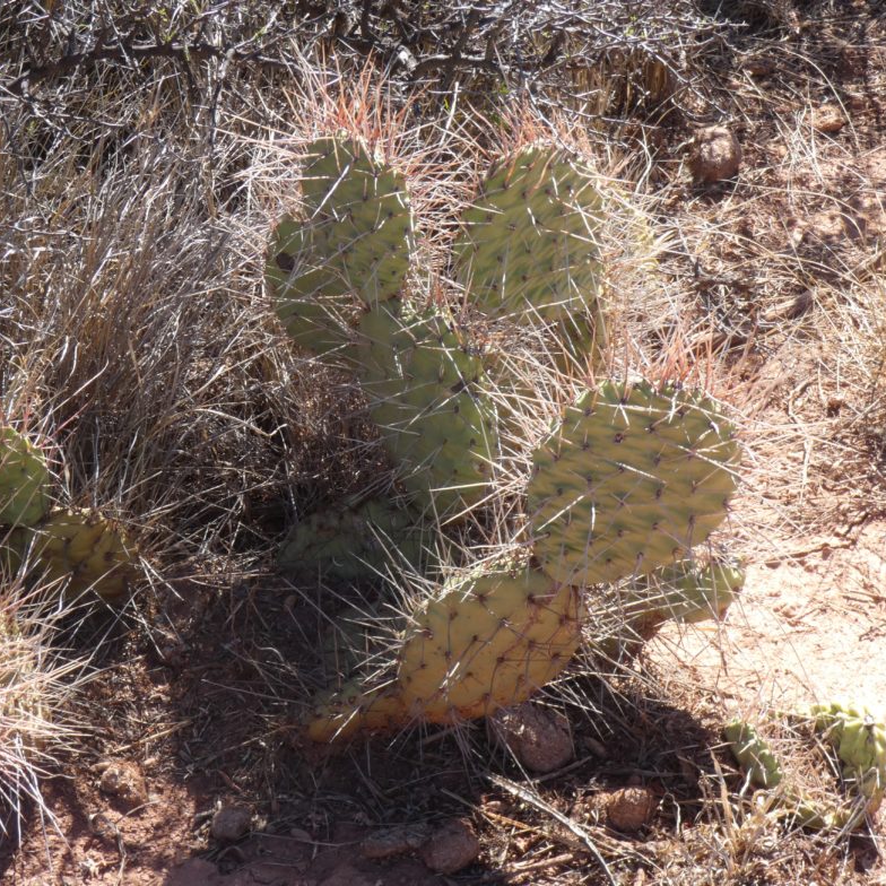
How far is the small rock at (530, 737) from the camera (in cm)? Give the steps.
Edge pixels: (491, 736), (573, 736)
Actual size: about 16.8 cm
Apparent size = 573 - 491 = 82 px
Focal length: about 1150 px
Depth = focal length * actual size / apparent size = 1150 * 16.8 / 82 = 235.6 cm
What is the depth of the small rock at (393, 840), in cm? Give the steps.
Edge pixels: (359, 849), (427, 834)
Actual size: about 13.0 cm
Apparent size = sqrt((427 - 359)^2 + (849 - 834)^2) = 70 px
Depth = focal length * actual size / apparent size = 1150 * 13.0 / 70 = 213.6 cm
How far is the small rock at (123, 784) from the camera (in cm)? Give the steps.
Edge pixels: (98, 785), (146, 785)
Actual size: about 9.5 cm
Apparent size = 146 - 98 = 48 px
Depth = focal length * actual size / apparent size = 1150 * 9.5 / 48 = 227.6 cm
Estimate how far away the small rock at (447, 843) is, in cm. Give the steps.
Edge pixels: (424, 863), (477, 835)
Actual size: about 11.3 cm
Apparent size = sqrt((477 - 424)^2 + (863 - 835)^2) = 60 px
Depth = focal length * actual size / apparent size = 1150 * 11.3 / 60 = 216.6 cm
